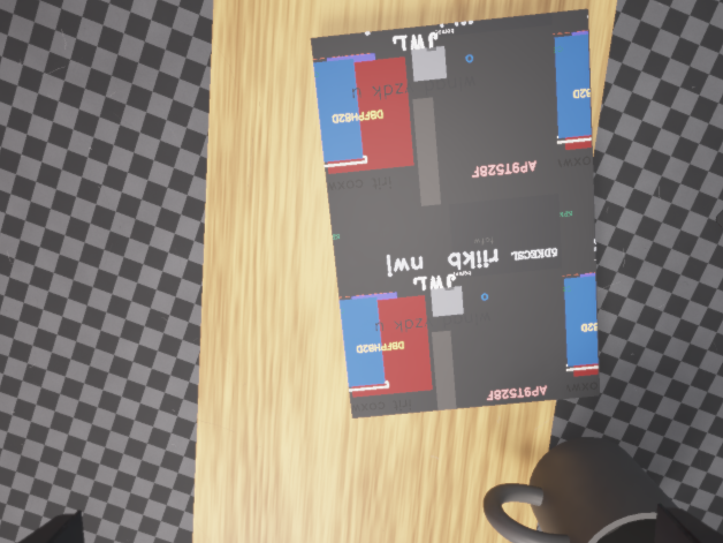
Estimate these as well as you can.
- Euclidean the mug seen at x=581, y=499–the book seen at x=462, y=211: 15.7 cm
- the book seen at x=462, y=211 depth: 30.1 cm
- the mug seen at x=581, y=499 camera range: 28.6 cm
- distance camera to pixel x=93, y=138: 30.8 cm
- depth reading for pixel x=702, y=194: 31.1 cm
